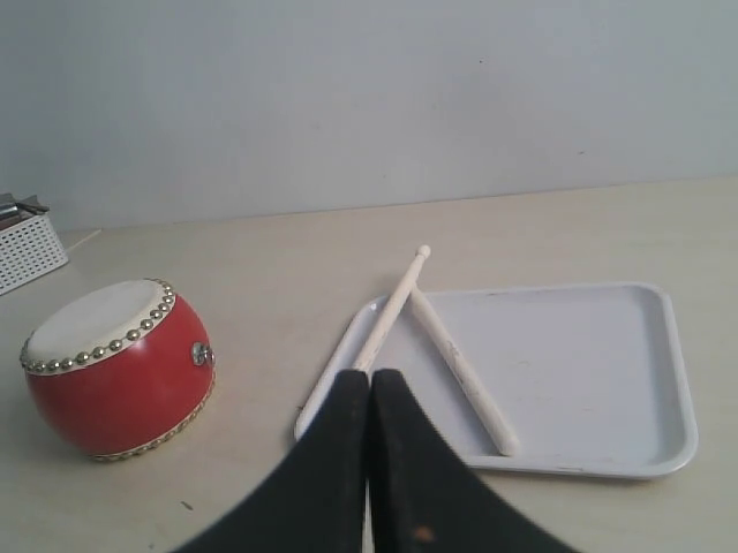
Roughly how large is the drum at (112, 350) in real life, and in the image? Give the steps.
True size ~ 14.5 cm
Edges: (84, 295), (159, 443)
Apparent size = sqrt((159 - 84)**2 + (443 - 295)**2) = 166 px
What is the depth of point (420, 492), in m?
0.073
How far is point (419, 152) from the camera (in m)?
0.736
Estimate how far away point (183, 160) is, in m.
0.913
